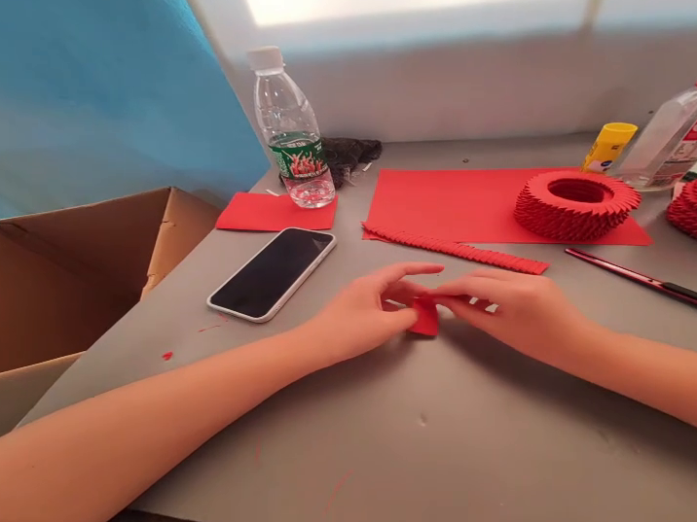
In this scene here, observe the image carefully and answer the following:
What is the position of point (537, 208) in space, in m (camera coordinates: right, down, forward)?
(0.204, -0.075, 0.313)

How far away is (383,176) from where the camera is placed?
0.478 m

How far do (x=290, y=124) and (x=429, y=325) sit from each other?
1.018ft

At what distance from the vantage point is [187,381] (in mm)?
189

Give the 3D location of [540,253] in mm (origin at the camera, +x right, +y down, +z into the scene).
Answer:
(209, -11, 318)

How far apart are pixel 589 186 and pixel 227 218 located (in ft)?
1.449

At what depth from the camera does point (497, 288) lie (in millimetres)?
197

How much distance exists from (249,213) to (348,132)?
282 mm

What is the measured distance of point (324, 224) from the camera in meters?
0.402

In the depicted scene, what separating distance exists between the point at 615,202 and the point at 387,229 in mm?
235

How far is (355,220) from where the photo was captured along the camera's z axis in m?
0.400

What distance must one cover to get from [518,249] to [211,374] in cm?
31.9

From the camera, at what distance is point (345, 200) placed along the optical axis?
1.446ft

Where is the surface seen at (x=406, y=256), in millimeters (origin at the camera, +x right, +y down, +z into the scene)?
(66, -7, 339)

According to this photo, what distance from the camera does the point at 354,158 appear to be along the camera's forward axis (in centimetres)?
50.3

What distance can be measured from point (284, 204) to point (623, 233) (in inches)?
16.56

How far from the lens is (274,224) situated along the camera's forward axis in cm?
40.4

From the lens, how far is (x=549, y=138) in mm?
483
